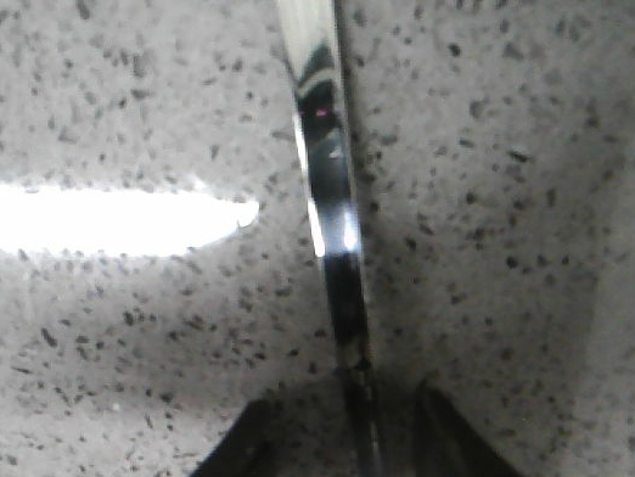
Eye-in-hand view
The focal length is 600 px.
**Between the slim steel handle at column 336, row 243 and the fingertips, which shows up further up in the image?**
The slim steel handle at column 336, row 243

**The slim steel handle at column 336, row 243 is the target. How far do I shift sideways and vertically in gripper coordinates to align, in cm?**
0.3 centimeters to the left, then 3.9 centimeters up

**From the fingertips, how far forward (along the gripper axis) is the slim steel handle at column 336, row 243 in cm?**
Approx. 0.5 centimeters

